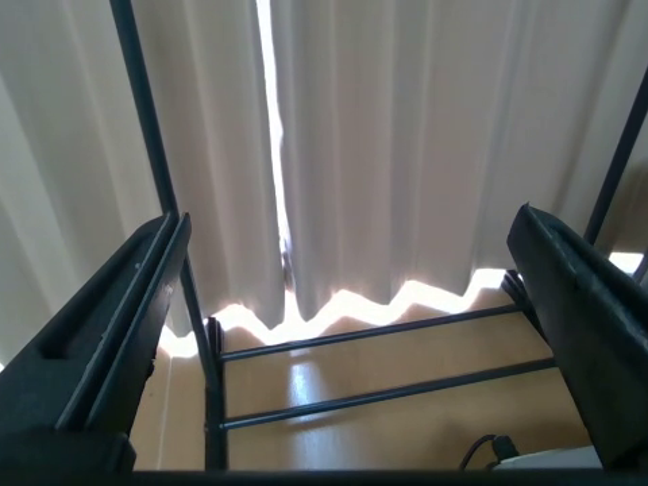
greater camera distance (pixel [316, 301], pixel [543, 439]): Pixel [316, 301]
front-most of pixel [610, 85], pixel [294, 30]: Pixel [294, 30]
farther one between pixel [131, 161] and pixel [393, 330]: Pixel [393, 330]
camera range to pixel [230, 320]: 1.050 metres
